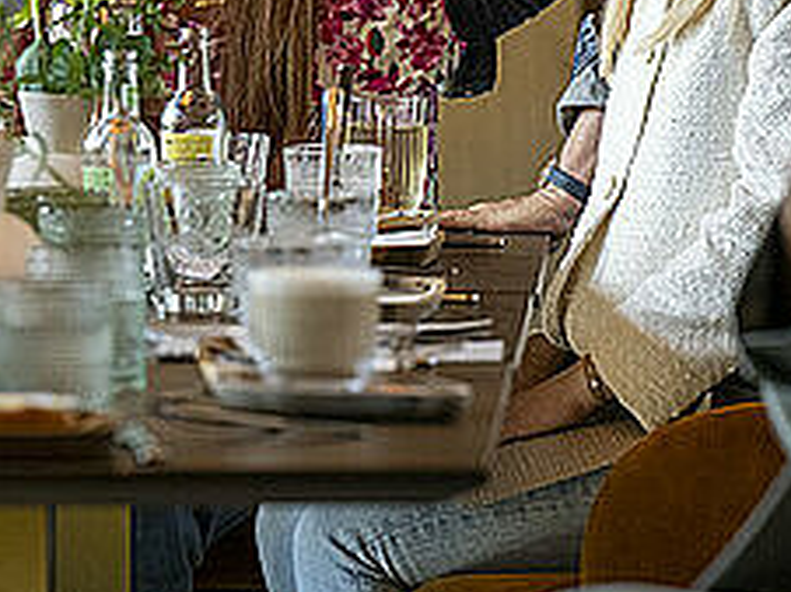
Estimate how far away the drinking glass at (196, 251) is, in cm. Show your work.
Edges: (194, 162), (194, 320)
True span ≈ 14.3 cm
Span in pixels = 320 - 162 = 158 px
Focal length ≈ 5410 px
Distance = focal length · true span / span in pixels = 5410 · 14.3 / 158 = 489.6 cm
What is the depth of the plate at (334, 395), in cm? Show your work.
Edges: (199, 370), (466, 405)
True span ≈ 19.0 cm
Span in pixels = √((466 - 199)² + (405 - 370)²) = 269 px
Distance = focal length · true span / span in pixels = 5410 · 19.0 / 269 = 382.1 cm
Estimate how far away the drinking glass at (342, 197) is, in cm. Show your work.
Edges: (280, 194), (380, 194)
True span ≈ 10.1 cm
Span in pixels = 380 - 280 = 100 px
Distance = focal length · true span / span in pixels = 5410 · 10.1 / 100 = 546.4 cm
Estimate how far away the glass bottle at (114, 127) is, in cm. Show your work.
Edges: (136, 51), (105, 196)
True span ≈ 13.9 cm
Span in pixels = √((136 - 105)² + (196 - 51)²) = 148 px
Distance = focal length · true span / span in pixels = 5410 · 13.9 / 148 = 508.1 cm
